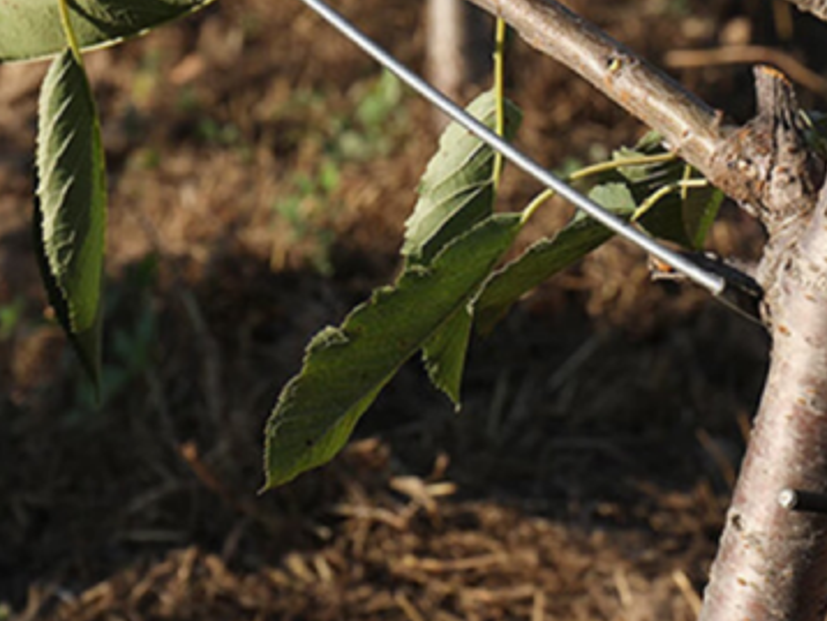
Prompt: If you measured the leaf stem at <500, 93> with a tape, what would you get along its longest side in mm?
Response: 54 mm

Prompt: Tell me how long the sunlit leaf at <72, 206> is, end to end. (in mm)
Response: 107 mm

